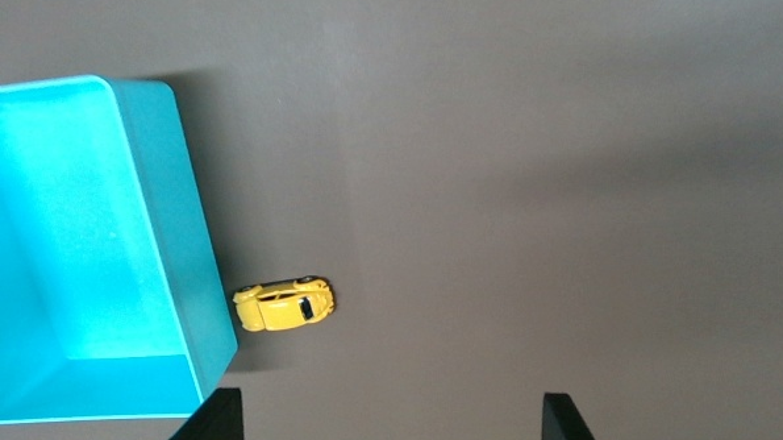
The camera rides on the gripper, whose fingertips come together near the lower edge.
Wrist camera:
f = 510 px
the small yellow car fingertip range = 0.380 m.
